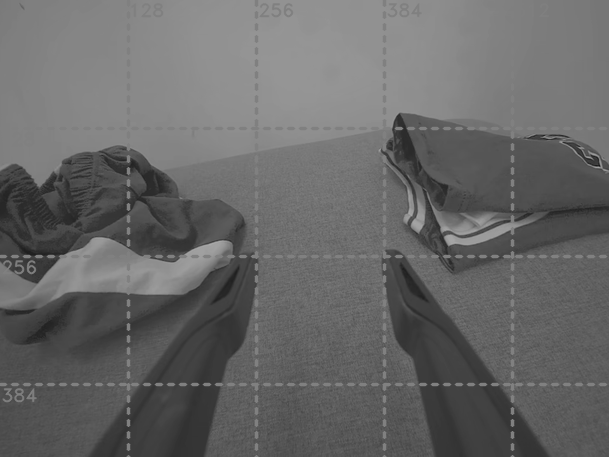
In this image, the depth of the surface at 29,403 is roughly 0.187 meters.
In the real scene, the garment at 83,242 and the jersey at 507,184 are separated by 0.296 meters, point to point.
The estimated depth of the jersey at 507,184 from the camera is 0.221 meters.
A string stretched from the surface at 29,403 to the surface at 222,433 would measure 0.129 meters.
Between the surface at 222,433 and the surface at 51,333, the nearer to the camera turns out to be the surface at 222,433.
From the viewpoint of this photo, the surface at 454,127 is 0.282 meters away.
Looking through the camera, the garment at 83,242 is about 0.207 meters away.
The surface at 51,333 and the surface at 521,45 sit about 0.810 meters from each other.
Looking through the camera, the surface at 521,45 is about 0.580 meters away.
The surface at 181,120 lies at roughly 0.616 meters from the camera.
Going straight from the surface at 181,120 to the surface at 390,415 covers 0.620 meters.
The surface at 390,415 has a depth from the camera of 0.148 meters.
